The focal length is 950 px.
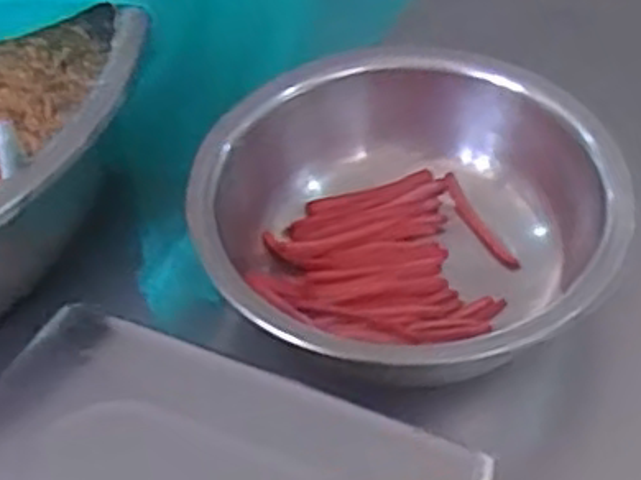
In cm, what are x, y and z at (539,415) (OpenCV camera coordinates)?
(21.2, 17.0, 91.4)

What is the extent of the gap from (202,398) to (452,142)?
357 mm

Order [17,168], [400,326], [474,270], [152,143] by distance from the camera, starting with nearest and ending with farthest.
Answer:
[17,168] < [400,326] < [474,270] < [152,143]

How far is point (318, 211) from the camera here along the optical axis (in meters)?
0.851

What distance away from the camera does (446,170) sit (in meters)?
0.877

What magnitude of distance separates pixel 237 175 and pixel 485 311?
243mm

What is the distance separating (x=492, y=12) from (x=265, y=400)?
682 millimetres

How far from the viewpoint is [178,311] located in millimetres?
807

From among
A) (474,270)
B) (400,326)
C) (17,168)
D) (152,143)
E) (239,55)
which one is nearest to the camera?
(17,168)

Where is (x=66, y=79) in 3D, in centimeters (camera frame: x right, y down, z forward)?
(-22.5, -14.3, 86.9)

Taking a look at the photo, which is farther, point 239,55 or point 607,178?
point 239,55

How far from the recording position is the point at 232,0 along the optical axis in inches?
42.22

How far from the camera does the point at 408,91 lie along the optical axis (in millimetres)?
857

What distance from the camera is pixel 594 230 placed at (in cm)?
71.7

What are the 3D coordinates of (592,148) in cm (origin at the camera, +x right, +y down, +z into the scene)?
(19.9, -6.7, 68.3)

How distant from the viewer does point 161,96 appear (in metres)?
0.992

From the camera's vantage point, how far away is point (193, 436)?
2.104ft

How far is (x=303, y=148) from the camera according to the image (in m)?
0.845

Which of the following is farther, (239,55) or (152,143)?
(239,55)

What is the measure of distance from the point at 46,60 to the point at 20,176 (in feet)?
0.869

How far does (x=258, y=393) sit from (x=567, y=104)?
35.6 cm

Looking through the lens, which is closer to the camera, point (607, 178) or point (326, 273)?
point (607, 178)

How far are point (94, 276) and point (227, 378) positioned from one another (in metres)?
0.217
